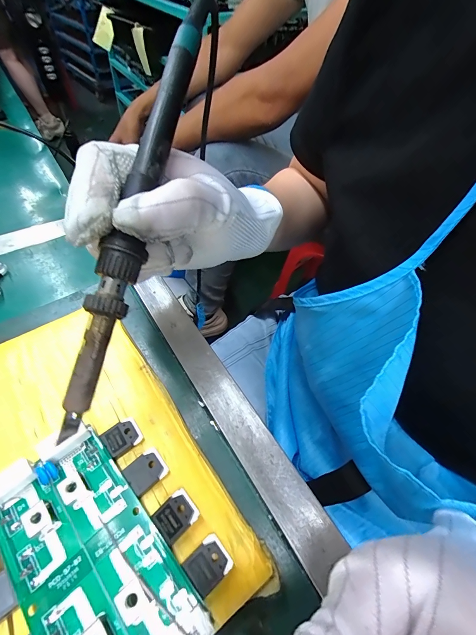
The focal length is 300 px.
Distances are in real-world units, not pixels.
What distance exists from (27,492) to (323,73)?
0.355 meters

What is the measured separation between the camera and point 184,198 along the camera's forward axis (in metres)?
0.132

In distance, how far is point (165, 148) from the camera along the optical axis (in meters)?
0.142

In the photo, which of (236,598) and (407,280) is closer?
(236,598)

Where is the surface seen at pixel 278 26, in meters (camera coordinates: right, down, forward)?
(0.080, -0.577, 0.593)

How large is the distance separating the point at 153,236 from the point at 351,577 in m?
0.144

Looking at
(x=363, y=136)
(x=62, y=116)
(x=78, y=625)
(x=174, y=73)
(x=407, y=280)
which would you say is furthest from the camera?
(x=62, y=116)

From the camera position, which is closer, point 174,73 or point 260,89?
point 174,73

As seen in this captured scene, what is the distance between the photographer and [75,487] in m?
0.135

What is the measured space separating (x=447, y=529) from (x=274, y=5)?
82.2cm

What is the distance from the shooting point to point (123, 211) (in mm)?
123

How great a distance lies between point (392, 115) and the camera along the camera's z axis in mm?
182

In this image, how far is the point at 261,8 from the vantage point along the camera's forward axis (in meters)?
0.564

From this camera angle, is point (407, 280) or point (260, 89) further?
point (260, 89)

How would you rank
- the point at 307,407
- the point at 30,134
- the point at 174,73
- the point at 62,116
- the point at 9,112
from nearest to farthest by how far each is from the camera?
the point at 174,73
the point at 307,407
the point at 30,134
the point at 9,112
the point at 62,116

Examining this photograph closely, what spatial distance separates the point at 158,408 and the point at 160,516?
0.178 feet

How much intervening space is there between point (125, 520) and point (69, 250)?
0.746 feet

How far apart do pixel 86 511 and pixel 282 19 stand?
83.3 centimetres

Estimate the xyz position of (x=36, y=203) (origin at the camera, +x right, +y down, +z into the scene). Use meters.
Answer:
(-0.211, -0.119, 0.303)

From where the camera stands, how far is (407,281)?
0.564 ft

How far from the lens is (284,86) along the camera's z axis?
16.22 inches

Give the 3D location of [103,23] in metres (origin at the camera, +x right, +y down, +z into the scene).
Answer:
(-0.420, -0.916, 0.905)

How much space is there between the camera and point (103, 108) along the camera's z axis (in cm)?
224.1
